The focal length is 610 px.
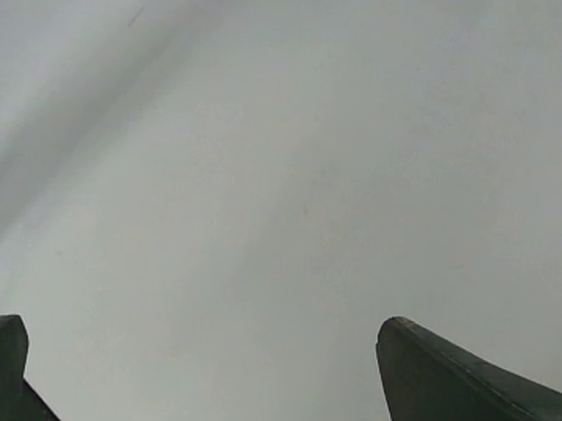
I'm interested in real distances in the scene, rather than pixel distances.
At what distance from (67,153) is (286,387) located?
29.6 centimetres

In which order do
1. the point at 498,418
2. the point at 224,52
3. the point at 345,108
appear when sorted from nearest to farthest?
the point at 498,418 → the point at 345,108 → the point at 224,52

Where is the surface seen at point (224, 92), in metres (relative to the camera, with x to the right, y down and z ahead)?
(-0.051, -0.102, 0.540)

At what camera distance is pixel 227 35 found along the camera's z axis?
1.845 ft

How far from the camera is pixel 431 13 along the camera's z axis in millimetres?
524

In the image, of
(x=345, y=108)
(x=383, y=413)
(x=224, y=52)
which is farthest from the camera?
(x=224, y=52)

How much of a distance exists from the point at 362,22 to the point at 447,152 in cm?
13.9

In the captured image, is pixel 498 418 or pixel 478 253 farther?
pixel 478 253

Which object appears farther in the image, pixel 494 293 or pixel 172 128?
pixel 172 128

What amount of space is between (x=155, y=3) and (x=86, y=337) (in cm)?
32.7

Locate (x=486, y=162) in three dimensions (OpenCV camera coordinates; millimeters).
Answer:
(147, -34, 468)

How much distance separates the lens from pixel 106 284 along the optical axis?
49.8 centimetres

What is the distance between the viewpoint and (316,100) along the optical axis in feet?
1.698

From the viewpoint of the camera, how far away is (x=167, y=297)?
483 mm

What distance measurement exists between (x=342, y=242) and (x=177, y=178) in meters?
0.153

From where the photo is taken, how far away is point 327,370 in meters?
0.436

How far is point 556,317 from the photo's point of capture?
41.9 cm

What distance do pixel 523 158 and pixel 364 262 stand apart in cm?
13.5

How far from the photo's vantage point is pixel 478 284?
437mm

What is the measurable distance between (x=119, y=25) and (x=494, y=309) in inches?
16.76

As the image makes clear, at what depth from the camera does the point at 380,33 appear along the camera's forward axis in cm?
52.8

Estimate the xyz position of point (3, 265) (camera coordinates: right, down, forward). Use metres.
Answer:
(-0.252, 0.050, 0.527)

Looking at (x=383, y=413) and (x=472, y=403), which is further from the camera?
(x=383, y=413)
